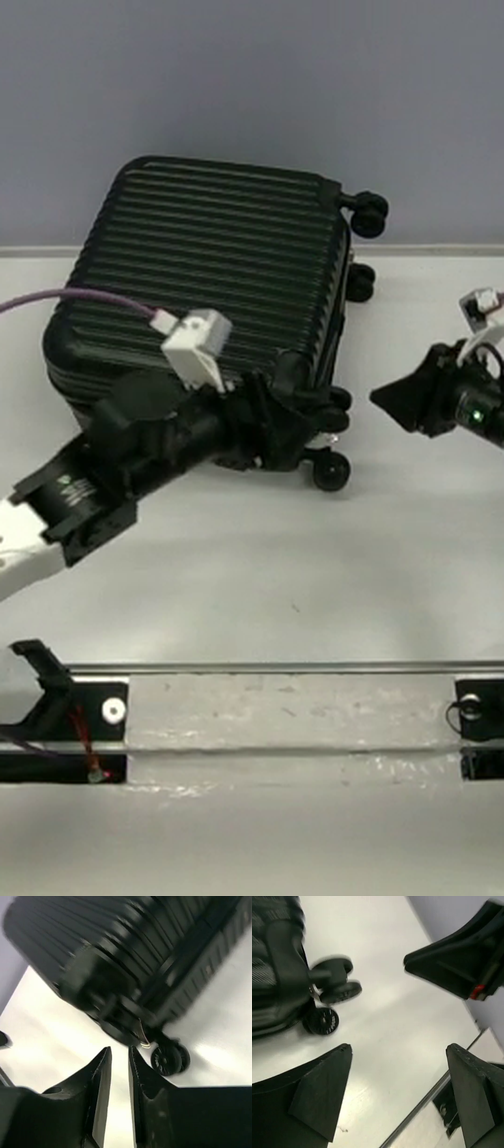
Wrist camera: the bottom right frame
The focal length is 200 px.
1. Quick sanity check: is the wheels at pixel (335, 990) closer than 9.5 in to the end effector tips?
Yes
